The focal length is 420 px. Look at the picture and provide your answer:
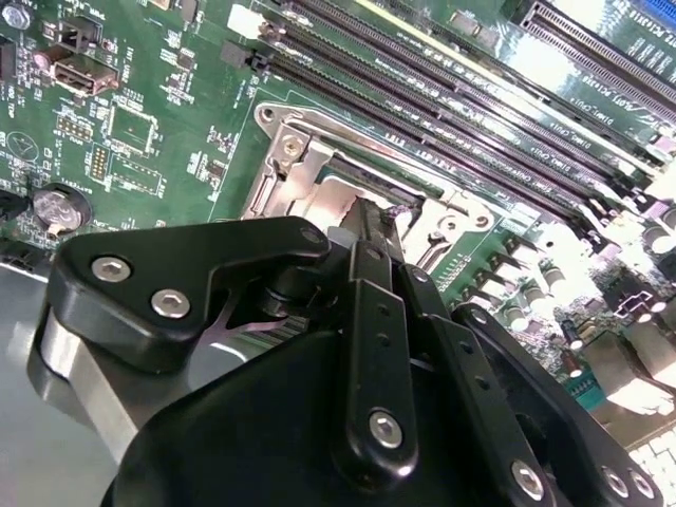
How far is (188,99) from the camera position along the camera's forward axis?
15.1 centimetres

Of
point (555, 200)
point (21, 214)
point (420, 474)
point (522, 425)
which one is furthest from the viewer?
point (21, 214)

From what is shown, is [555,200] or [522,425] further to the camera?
[555,200]

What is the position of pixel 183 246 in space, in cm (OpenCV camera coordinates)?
(-3.2, -0.1, 8.6)

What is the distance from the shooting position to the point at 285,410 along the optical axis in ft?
0.22

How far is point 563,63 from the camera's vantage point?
13.4cm

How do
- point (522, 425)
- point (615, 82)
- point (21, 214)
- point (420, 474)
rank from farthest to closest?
point (21, 214) → point (615, 82) → point (522, 425) → point (420, 474)

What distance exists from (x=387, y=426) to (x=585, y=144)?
5.27 inches

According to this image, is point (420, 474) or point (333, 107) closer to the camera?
point (420, 474)

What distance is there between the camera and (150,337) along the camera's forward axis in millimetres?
67

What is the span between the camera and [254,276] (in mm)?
99

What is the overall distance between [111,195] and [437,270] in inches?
5.71

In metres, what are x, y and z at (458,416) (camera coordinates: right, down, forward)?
(0.022, 0.030, 0.076)

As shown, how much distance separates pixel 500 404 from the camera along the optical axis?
0.260 feet

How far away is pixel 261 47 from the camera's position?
0.432ft

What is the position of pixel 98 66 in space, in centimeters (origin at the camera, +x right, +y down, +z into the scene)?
(-8.2, -6.4, 14.3)

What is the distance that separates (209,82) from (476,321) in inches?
4.69

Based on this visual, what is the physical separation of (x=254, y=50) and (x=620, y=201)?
0.452 ft

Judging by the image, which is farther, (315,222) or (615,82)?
(315,222)

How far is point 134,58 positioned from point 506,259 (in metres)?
0.16

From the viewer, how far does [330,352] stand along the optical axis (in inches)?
3.26

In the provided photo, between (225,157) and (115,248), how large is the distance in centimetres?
9.3

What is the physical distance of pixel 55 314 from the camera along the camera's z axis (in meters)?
0.07
